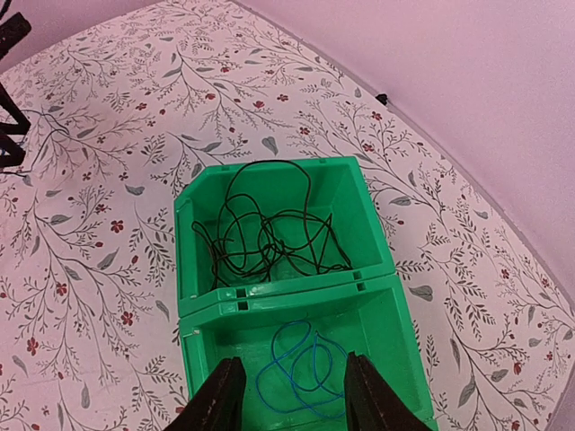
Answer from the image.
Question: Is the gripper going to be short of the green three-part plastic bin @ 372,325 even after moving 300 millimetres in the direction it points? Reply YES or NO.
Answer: NO.

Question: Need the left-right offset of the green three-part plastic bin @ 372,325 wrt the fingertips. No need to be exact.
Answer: Right: 76 millimetres.

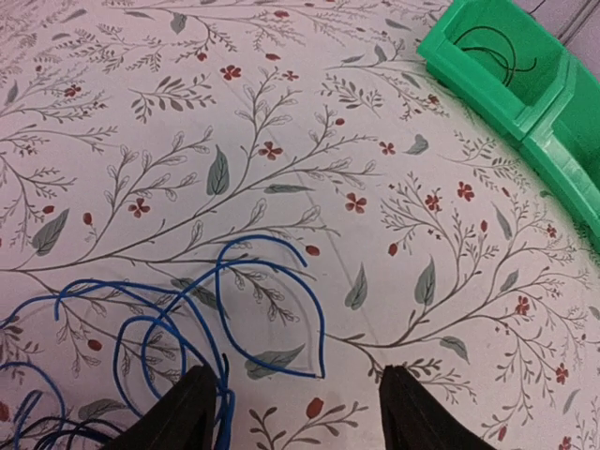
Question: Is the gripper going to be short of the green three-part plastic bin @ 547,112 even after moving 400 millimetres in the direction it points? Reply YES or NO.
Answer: NO.

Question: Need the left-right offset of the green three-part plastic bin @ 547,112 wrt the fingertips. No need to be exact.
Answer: Right: 207 millimetres.

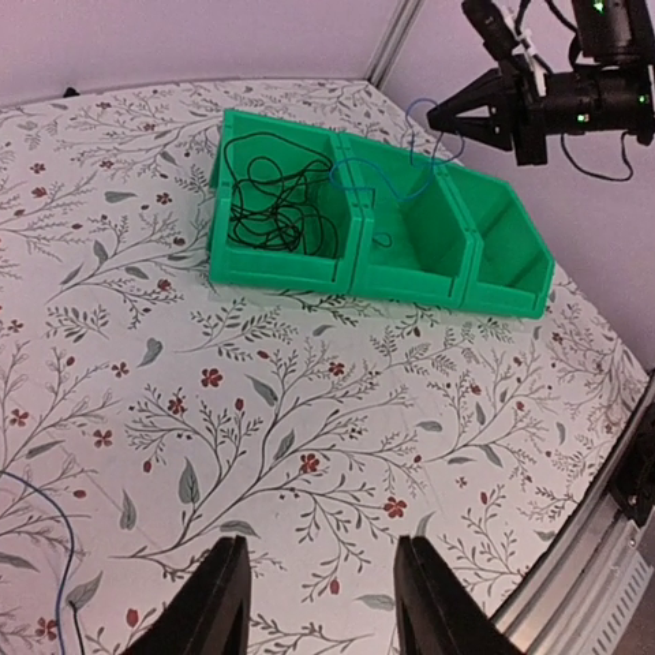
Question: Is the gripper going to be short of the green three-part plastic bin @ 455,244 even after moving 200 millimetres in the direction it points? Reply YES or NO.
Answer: YES.

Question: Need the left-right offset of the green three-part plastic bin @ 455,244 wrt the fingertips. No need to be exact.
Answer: Right: 129 millimetres.

